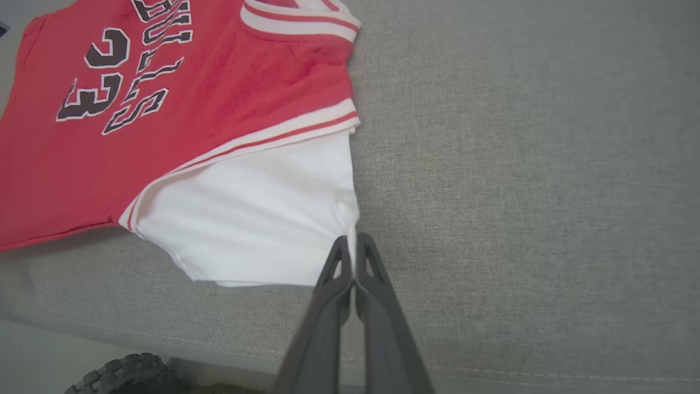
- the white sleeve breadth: 0.077m
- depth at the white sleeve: 0.149m
